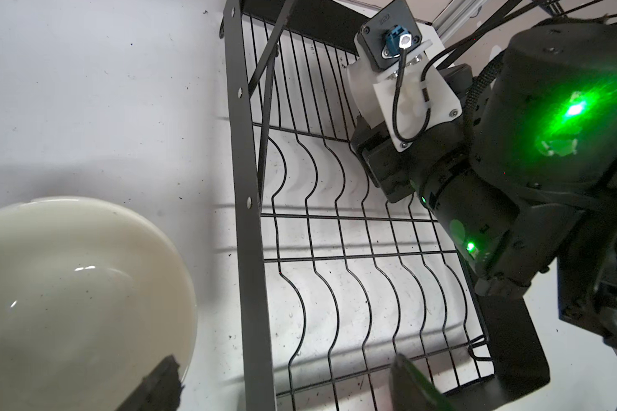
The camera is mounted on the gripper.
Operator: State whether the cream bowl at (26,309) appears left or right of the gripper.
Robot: Left.
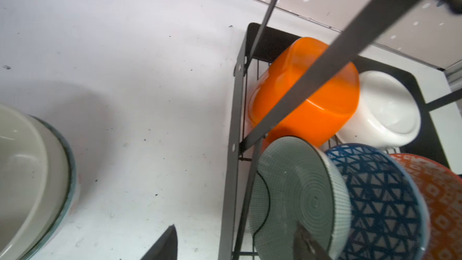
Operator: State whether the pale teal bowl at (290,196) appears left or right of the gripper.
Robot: Right.
